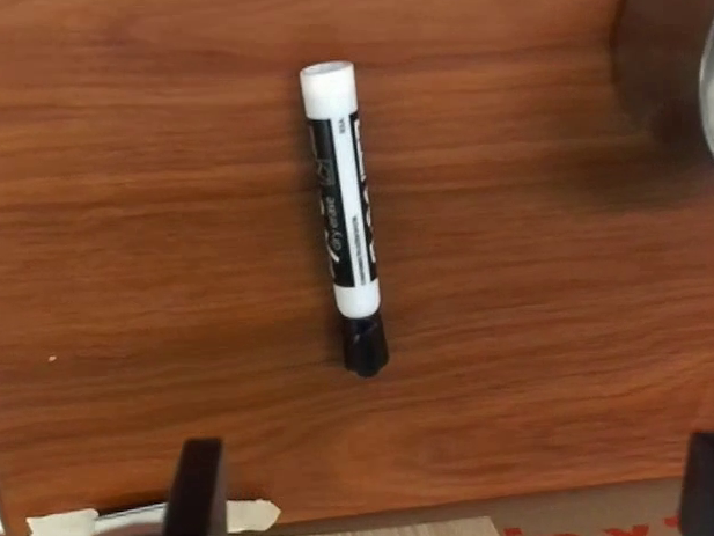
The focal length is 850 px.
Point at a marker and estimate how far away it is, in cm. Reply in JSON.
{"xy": [329, 87], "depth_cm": 27.5}
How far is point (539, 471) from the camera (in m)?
0.39
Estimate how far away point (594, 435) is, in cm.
37.9
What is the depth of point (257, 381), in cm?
34.5
